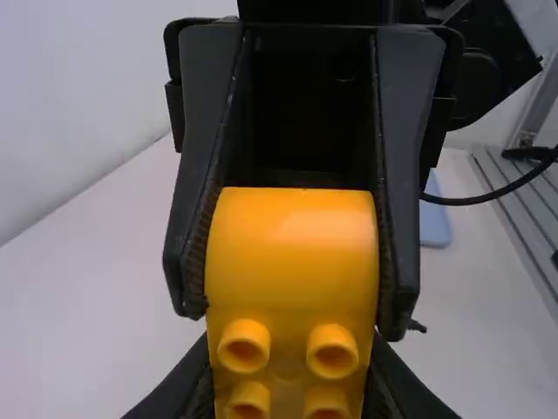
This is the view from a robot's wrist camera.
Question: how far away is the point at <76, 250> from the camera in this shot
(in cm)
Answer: 42.4 centimeters.

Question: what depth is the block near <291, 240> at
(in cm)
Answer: 6.4 centimeters.

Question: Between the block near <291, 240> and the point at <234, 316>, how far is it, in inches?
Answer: 0.7 inches.

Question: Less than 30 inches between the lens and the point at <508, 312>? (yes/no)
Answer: Yes.

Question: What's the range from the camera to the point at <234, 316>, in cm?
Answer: 6.5 centimeters.

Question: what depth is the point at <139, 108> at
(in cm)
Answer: 65.8 centimeters.

